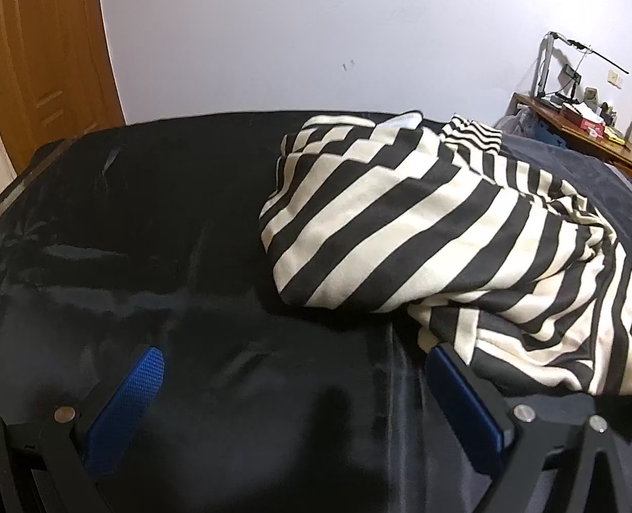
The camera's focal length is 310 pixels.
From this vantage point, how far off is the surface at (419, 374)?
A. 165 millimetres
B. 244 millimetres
A. 165 millimetres

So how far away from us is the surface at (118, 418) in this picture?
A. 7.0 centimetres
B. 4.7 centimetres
A. 7.0 centimetres

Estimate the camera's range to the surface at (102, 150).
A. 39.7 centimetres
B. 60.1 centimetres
A. 39.7 centimetres

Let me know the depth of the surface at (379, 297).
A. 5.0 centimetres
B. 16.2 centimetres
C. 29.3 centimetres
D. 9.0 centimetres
B. 16.2 centimetres

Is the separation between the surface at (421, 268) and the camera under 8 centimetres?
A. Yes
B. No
B. No

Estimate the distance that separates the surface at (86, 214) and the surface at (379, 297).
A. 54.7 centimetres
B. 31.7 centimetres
B. 31.7 centimetres

